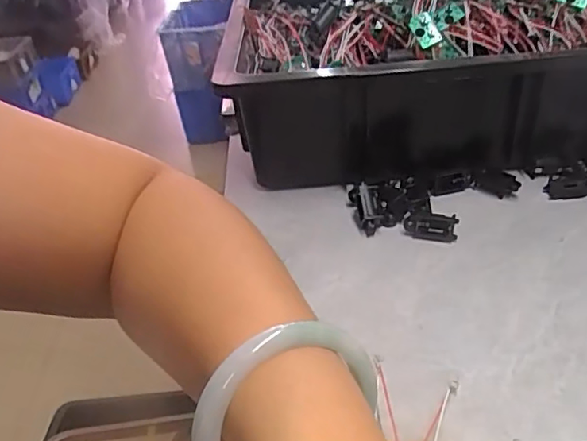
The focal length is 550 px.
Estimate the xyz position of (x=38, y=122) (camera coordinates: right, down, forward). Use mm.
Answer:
(-108, -40, 260)

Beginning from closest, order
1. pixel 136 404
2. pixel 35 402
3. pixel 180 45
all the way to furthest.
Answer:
pixel 136 404, pixel 35 402, pixel 180 45

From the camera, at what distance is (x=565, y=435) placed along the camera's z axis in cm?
22.3

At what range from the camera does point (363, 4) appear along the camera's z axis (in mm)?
499

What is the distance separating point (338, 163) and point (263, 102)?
75mm

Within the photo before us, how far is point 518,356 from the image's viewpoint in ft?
0.880

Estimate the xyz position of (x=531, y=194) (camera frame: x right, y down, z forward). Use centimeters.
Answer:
(18.2, -2.0, 40.7)

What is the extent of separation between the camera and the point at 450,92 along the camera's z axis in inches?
17.12

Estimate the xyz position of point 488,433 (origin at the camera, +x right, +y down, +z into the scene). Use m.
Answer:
(0.089, 0.097, 0.232)

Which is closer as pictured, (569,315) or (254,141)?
(569,315)

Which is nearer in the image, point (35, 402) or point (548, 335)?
point (548, 335)

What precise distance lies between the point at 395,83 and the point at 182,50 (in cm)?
221.4

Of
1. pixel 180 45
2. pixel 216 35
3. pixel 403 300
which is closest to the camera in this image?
pixel 403 300

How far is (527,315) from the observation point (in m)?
0.292

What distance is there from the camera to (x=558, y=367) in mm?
259

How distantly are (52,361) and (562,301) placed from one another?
1.445 m

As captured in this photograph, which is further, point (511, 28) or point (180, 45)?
point (180, 45)

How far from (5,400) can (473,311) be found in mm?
1463

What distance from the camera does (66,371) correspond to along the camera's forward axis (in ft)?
4.827

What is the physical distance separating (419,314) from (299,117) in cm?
16.7

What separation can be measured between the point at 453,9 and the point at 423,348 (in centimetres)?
30.8

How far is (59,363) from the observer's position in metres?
1.470

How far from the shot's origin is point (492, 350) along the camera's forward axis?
27.4 cm
